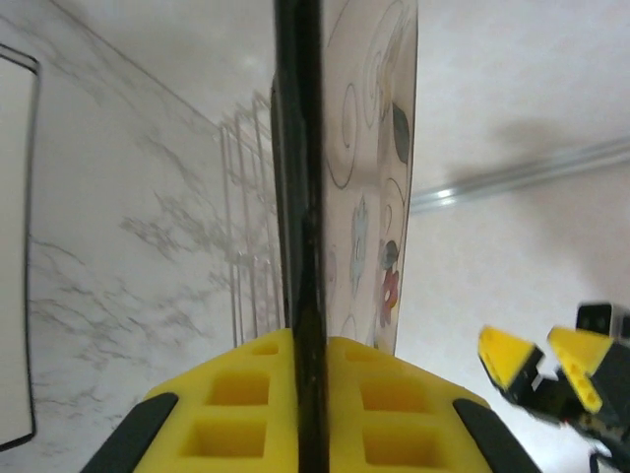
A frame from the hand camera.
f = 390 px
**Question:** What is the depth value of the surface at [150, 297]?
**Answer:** 32.7 centimetres

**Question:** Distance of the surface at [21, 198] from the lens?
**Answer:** 24.0 centimetres

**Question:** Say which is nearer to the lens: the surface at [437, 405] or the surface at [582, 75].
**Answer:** the surface at [437, 405]

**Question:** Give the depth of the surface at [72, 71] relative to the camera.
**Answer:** 30.4 centimetres

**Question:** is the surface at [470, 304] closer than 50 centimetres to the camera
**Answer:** no

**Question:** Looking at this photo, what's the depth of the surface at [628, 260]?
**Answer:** 68.1 centimetres

